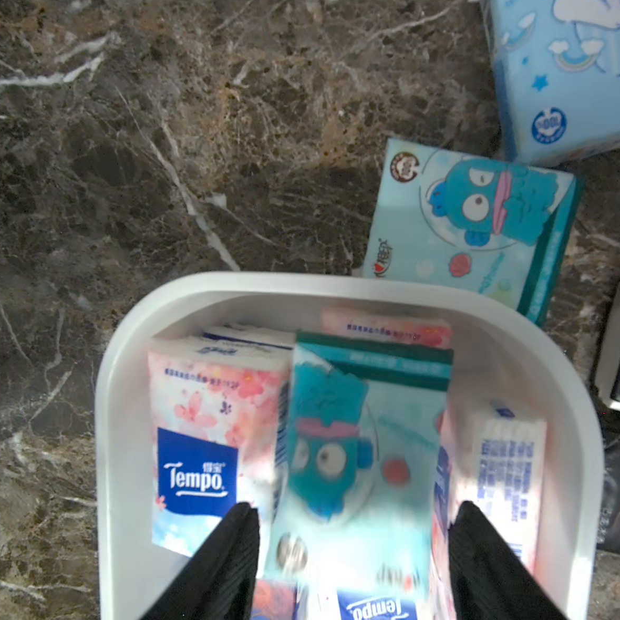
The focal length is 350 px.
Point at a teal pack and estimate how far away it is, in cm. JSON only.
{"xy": [471, 224], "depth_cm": 13.1}
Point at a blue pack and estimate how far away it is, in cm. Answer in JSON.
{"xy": [583, 64], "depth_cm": 12.2}
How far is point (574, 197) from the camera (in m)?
0.128
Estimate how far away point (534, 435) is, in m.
0.109
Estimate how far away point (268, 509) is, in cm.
12.2
